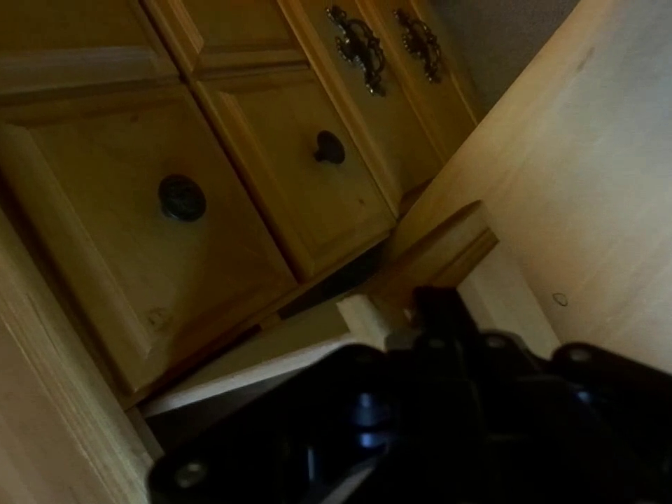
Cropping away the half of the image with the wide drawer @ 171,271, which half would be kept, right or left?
Right.
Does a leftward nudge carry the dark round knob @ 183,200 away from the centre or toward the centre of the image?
Away from the centre.
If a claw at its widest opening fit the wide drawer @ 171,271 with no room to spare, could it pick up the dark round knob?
Yes.
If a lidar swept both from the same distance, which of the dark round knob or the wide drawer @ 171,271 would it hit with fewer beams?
The dark round knob.
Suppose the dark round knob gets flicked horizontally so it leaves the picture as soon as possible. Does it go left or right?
Left.
